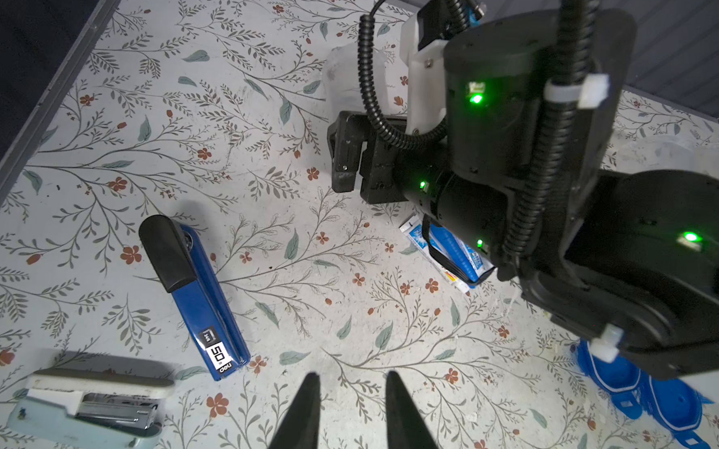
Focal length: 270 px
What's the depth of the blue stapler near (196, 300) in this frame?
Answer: Roughly 226 mm
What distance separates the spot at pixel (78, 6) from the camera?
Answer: Roughly 352 mm
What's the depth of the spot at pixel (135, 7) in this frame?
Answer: Roughly 347 mm
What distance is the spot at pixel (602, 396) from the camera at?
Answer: Roughly 348 mm
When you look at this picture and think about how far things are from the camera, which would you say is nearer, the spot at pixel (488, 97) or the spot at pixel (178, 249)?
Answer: The spot at pixel (488, 97)
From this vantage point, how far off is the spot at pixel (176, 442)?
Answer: Roughly 231 mm
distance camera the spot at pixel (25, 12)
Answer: Roughly 313 mm
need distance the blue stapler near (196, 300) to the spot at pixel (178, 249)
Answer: Roughly 44 mm
